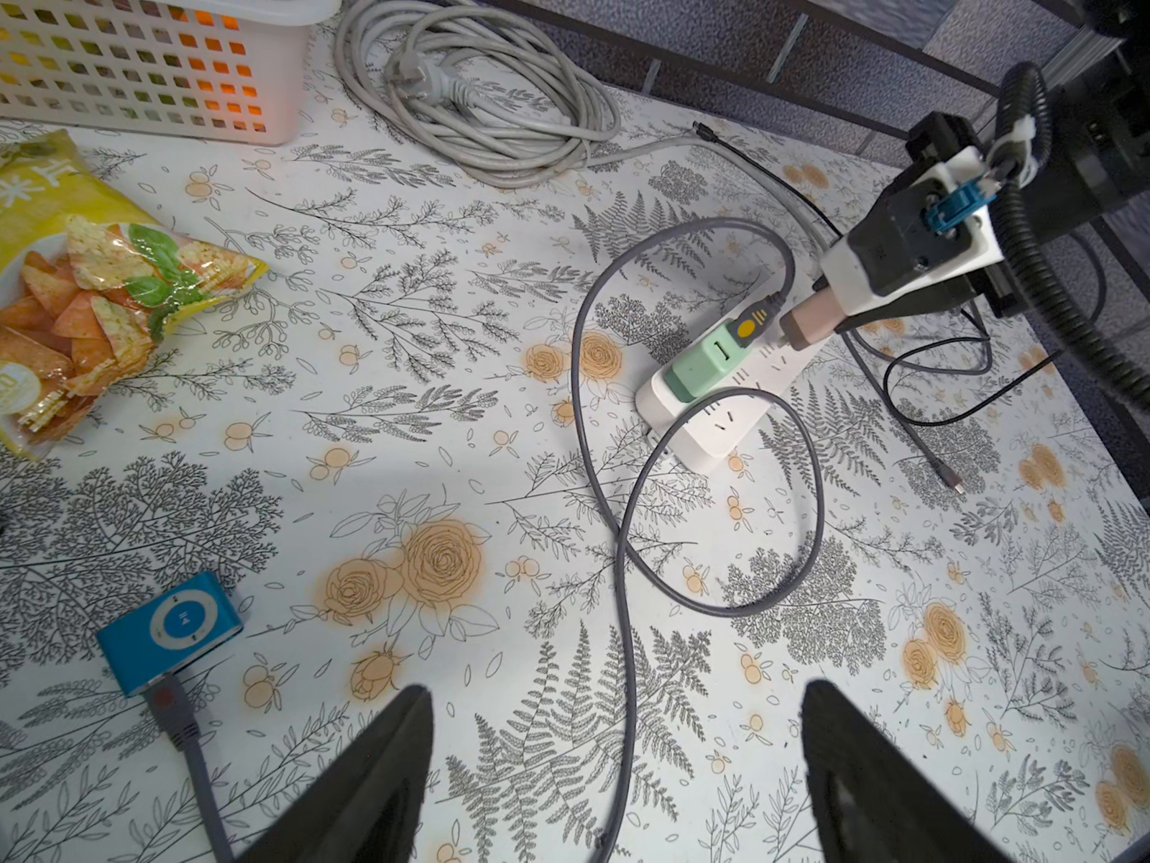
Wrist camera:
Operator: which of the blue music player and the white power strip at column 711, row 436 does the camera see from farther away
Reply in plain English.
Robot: Checking the blue music player against the white power strip at column 711, row 436, the farther from the camera turns out to be the white power strip.
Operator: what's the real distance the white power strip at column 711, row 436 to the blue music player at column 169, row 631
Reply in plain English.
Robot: distance from the white power strip at column 711, row 436 to the blue music player at column 169, row 631 is roughly 11.4 inches
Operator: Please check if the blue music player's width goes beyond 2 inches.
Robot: no
